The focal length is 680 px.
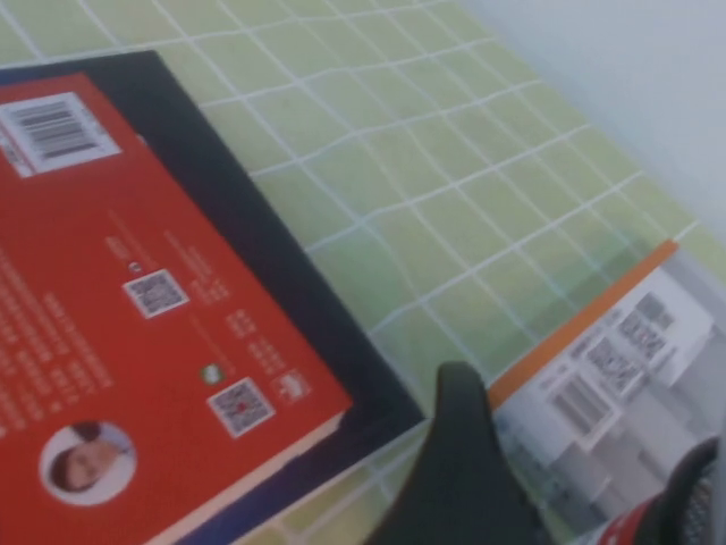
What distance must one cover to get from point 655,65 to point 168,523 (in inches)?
15.41

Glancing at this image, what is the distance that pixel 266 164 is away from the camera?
314mm

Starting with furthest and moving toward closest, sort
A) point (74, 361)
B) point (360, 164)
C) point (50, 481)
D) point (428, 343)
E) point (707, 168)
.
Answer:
1. point (707, 168)
2. point (360, 164)
3. point (428, 343)
4. point (74, 361)
5. point (50, 481)

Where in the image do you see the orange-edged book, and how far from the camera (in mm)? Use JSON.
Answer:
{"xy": [613, 375], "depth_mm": 296}

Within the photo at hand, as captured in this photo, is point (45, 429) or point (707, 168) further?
point (707, 168)

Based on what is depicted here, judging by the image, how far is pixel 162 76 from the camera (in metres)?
0.311

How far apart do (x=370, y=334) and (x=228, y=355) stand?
0.072m

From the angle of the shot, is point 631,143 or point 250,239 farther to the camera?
point 631,143

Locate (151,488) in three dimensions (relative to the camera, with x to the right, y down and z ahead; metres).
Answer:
(-0.056, 0.058, 0.190)

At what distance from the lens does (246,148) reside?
0.315 m

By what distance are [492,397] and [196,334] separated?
0.404ft

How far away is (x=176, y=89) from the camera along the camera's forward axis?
1.019 feet

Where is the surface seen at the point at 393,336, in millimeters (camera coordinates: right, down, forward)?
(16, 24, 284)

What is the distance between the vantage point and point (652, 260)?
0.357m

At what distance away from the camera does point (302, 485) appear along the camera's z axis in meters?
0.223

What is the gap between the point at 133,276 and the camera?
23.0 cm

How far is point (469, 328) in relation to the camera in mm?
303
